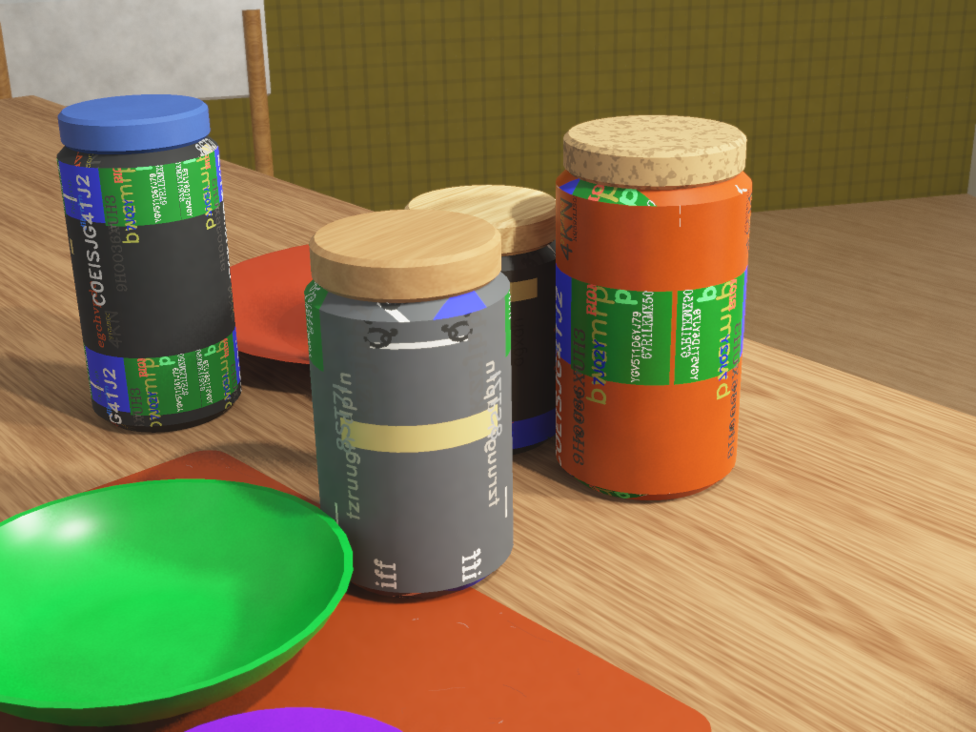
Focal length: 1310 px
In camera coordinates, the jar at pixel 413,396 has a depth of 44.7 cm.
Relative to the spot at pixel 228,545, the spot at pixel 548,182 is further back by 324.4 cm.
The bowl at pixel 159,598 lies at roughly 48.0 cm from the camera.
